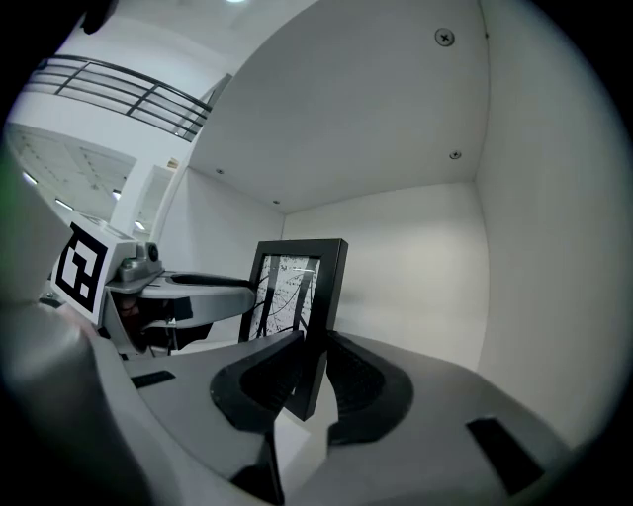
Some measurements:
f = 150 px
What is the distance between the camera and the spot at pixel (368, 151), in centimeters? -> 15.7 centimeters
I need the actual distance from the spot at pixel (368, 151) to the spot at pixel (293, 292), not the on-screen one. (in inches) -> 7.3 inches
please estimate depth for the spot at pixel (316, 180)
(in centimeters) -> 23.0 centimeters
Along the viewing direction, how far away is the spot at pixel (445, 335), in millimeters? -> 138 millimeters
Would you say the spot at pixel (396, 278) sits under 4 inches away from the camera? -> no
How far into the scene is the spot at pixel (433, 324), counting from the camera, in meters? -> 0.151 meters
